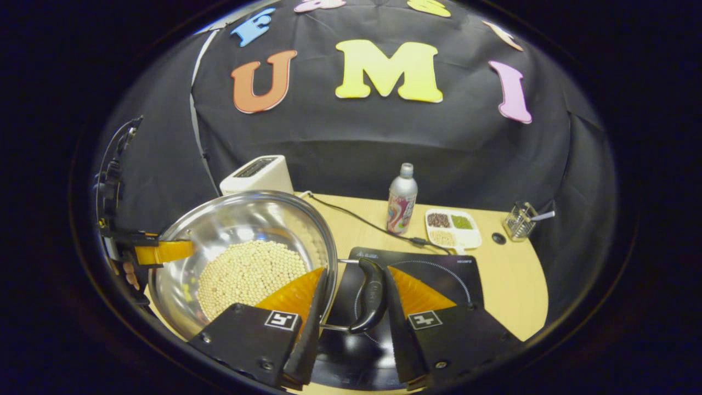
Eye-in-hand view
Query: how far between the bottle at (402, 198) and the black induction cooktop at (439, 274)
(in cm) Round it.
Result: Approximately 20cm.
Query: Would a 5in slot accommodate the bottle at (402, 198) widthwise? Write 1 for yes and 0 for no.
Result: 1
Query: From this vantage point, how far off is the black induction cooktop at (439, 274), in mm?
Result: Close to 281mm.
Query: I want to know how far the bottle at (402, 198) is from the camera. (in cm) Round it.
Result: That's 38cm.
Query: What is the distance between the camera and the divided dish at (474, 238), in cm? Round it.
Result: I'd estimate 38cm.
